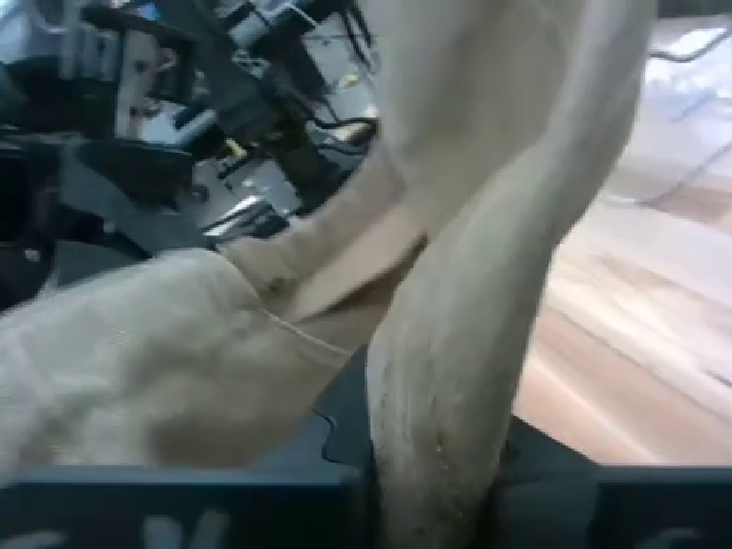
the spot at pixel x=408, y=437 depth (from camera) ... 2.6 inches.
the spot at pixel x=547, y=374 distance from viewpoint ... 11.4 inches.
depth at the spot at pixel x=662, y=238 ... 12.6 inches.
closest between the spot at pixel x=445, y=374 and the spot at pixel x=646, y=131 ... The spot at pixel x=445, y=374.
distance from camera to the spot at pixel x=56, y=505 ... 1.4 inches.
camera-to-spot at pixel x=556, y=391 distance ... 11.0 inches.
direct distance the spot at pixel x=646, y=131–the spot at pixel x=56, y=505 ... 18.1 inches.
